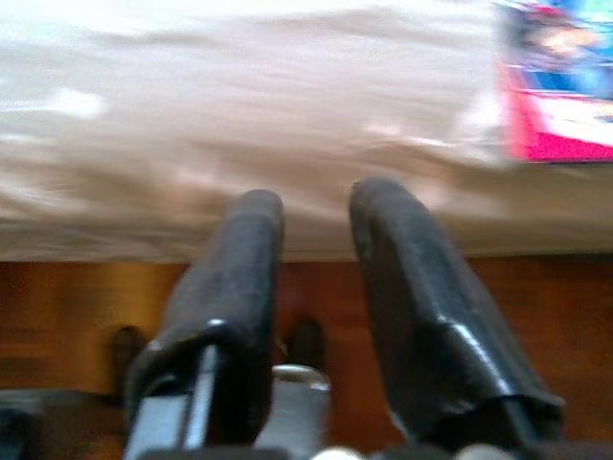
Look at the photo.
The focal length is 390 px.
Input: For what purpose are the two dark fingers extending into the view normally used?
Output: Gripping and picking up objects
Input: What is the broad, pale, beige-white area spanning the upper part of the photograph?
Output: A covered surface, possibly a tabletop
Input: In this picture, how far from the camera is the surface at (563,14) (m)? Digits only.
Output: 0.329
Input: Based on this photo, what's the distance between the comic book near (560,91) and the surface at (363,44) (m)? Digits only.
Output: 0.169
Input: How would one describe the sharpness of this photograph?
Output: The photograph is noticeably blurry throughout.
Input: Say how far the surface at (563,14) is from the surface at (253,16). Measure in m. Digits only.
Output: 0.270
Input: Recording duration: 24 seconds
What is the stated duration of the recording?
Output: 24 seconds
